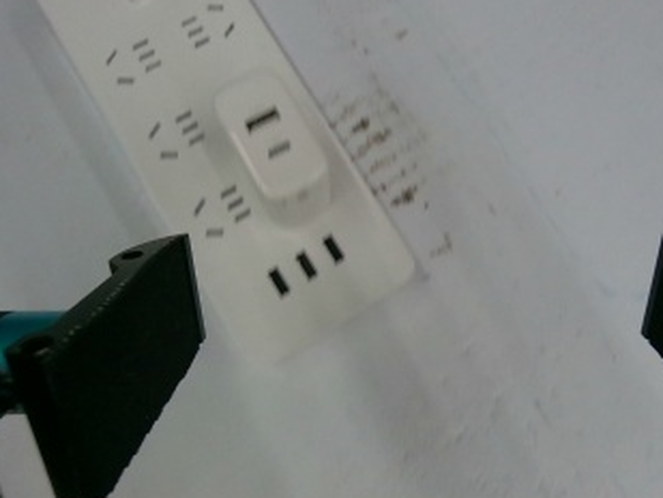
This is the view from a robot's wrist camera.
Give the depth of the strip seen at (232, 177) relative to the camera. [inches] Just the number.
8.5
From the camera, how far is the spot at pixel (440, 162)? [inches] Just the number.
9.7
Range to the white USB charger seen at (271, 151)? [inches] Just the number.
7.8
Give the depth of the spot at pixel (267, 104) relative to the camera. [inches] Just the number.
8.1
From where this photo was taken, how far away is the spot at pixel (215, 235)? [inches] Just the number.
8.3
